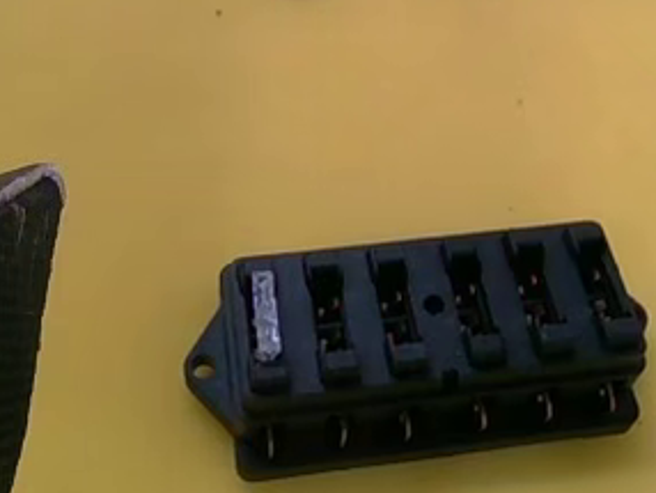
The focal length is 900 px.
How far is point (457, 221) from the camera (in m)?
0.249
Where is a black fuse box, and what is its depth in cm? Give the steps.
Position in the image: (423, 347)
Opposite edges: (186, 377), (646, 319)
Apparent size = sqrt((646 - 186)^2 + (377 - 319)^2) = 464 px
Actual size: about 10.6 cm
Distance = focal length * actual size / apparent size = 900 * 10.6 / 464 = 20.6 cm
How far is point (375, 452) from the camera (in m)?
0.199
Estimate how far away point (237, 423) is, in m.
0.200
